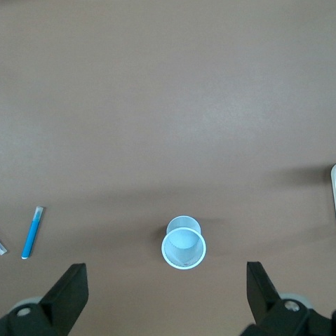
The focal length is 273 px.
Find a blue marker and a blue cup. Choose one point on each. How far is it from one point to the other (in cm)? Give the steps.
Blue marker: pixel (32, 232), depth ≈ 64.1 cm
Blue cup: pixel (183, 246), depth ≈ 63.8 cm
Gap across the image ≈ 36.2 cm
Depth gap = 64.1 − 63.8 = 0.3 cm
Total distance = √(gap across the image² + depth gap²) = √(36.2² + 0.3²) = 36.2 cm
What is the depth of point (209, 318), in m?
0.668
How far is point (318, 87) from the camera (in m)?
0.614
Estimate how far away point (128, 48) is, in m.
0.612
